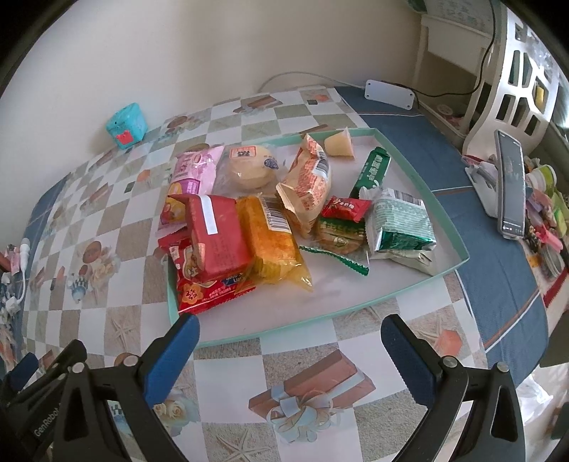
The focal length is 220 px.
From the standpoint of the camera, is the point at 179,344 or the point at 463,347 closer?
the point at 179,344

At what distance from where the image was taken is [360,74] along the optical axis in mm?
398

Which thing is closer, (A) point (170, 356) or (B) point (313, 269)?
(A) point (170, 356)

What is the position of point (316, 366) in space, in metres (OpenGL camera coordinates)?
(0.023, -0.096, -0.163)

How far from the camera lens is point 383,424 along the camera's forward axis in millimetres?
126

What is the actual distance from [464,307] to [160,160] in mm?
496

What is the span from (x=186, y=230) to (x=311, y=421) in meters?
0.198

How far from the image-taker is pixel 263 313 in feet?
0.615

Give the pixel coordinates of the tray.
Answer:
[409,284]

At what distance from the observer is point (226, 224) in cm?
16.5

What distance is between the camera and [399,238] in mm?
165

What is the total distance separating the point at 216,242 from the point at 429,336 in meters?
0.206

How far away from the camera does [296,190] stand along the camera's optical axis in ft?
0.577

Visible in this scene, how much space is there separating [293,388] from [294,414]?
2.3cm

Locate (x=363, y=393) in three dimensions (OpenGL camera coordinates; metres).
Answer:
(0.062, -0.118, -0.144)

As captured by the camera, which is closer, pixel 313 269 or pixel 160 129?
pixel 313 269

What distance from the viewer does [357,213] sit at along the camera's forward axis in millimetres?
183

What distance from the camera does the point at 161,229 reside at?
192 mm
